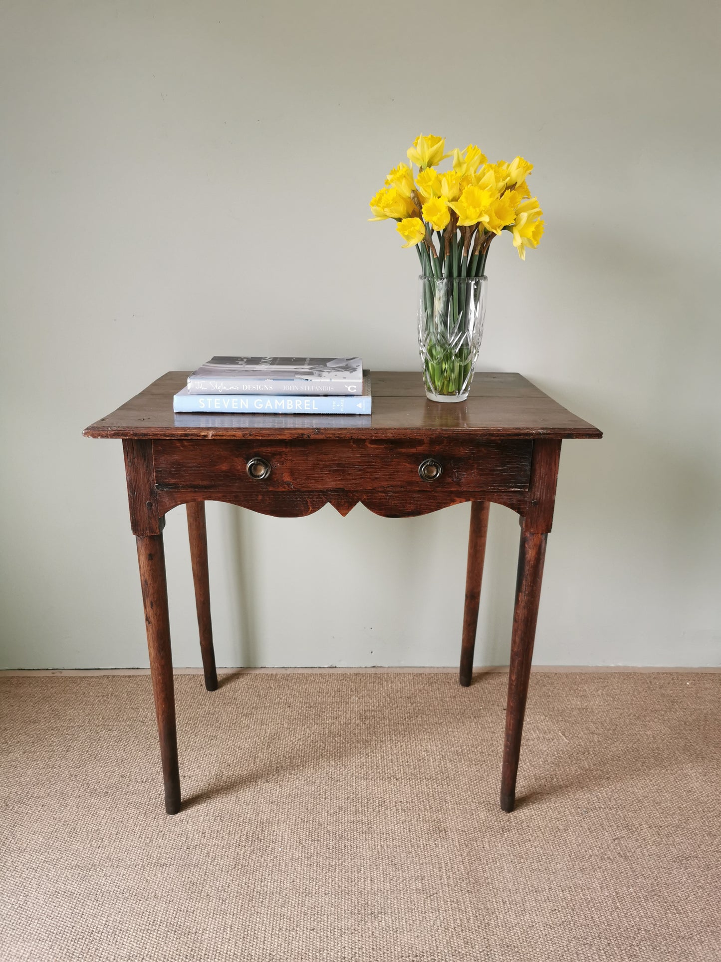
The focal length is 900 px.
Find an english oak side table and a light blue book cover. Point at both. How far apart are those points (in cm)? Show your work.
English oak side table: pixel (345, 475), depth ≈ 139.9 cm
Light blue book cover: pixel (271, 404), depth ≈ 138.9 cm
Offset across the image ≈ 15.9 cm
Depth offset = 139.9 - 138.9 = 1.0 cm
Total distance = √(offset across the image² + depth offset²) = √(15.9² + 1.0²) = 15.9 cm
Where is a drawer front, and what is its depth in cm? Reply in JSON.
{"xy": [343, 465], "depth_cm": 139.3}
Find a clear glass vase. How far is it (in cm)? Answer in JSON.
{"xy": [450, 333], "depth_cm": 144.8}
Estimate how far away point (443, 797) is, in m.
1.59
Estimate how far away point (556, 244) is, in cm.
172.3
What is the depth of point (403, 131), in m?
1.66
